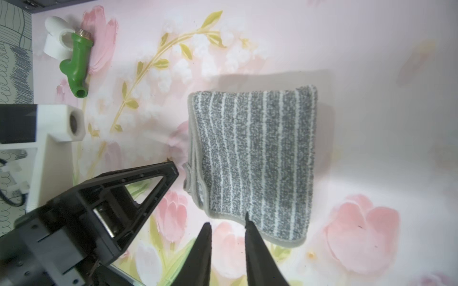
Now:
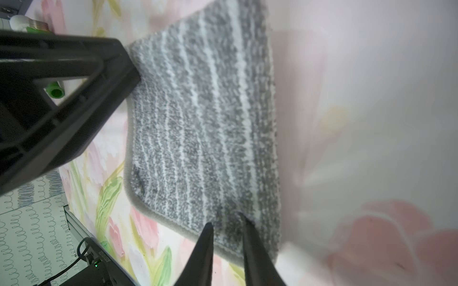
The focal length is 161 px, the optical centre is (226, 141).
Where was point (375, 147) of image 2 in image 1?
[351, 167]
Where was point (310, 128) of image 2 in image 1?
[322, 155]
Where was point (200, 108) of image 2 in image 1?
[265, 135]
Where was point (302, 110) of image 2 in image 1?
[318, 145]
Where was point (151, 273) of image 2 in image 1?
[164, 267]
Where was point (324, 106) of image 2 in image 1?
[330, 145]
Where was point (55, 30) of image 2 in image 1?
[90, 37]
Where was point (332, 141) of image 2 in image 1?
[332, 162]
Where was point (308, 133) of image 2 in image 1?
[320, 157]
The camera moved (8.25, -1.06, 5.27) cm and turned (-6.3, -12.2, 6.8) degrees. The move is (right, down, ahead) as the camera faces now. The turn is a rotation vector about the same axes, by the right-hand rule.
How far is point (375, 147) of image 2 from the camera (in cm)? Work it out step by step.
Same point in image 1: (351, 167)
Lens distortion: small
Without the rotation = (351, 167) rotated by (6.3, 12.2, -6.8) degrees = (418, 132)
Disparity in x = 418 - 375 = 43 px
Pixels from centre = 418 - 226 = 192 px
Depth = (focal length × move right - pixels from centre × move ahead) / disparity = (161 × 8.25 - 192 × 5.27) / 43 = (1328.25 - 1011.84) / 43 = 316.41 / 43 = 7.4 cm
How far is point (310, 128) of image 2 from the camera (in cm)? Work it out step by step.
Same point in image 1: (322, 155)
Lens distortion: small
Without the rotation = (322, 155) rotated by (6.3, 12.2, -6.8) degrees = (376, 122)
Disparity in x = 376 - 310 = 66 px
Pixels from centre = 376 - 226 = 150 px
Depth = (focal length × move right - pixels from centre × move ahead) / disparity = (161 × 8.25 - 150 × 5.27) / 66 = (1328.25 - 790.5) / 66 = 537.75 / 66 = 8.1 cm
